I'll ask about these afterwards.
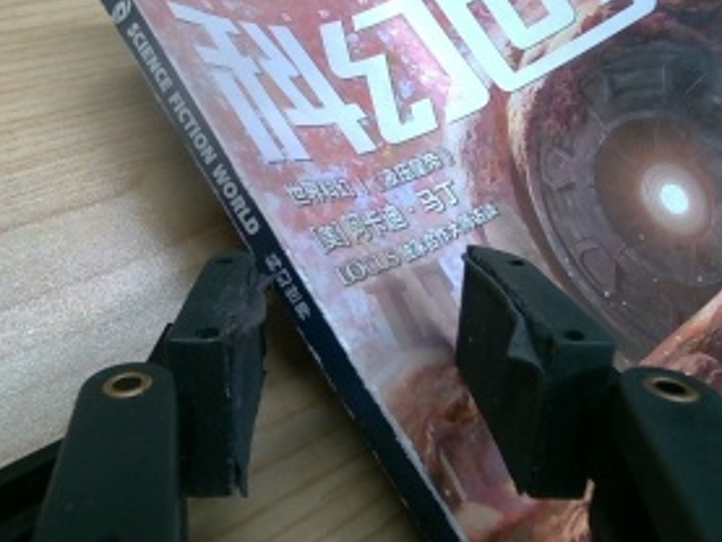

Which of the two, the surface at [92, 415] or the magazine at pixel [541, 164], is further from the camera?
The magazine at pixel [541, 164]
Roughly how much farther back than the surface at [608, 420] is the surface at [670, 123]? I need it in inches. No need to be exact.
3 in
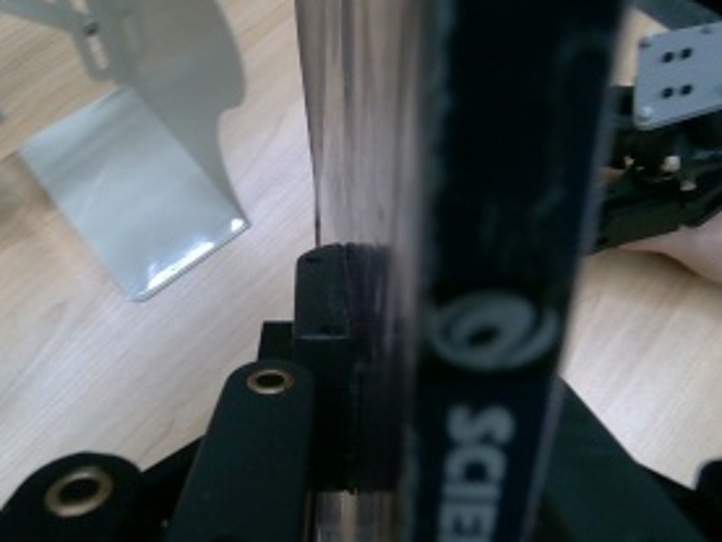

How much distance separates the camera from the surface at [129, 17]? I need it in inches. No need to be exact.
11 in
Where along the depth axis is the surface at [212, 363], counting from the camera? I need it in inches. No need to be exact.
12 in
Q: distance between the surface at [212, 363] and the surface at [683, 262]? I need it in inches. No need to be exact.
11 in
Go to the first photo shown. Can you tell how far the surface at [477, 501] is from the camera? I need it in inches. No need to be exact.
4 in
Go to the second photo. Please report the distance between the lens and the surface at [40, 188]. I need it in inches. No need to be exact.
13 in
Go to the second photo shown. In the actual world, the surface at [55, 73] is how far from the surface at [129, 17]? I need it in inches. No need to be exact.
4 in
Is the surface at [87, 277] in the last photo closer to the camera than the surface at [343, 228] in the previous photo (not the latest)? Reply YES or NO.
NO
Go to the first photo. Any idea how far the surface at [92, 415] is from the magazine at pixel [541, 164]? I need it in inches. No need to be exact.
5 in
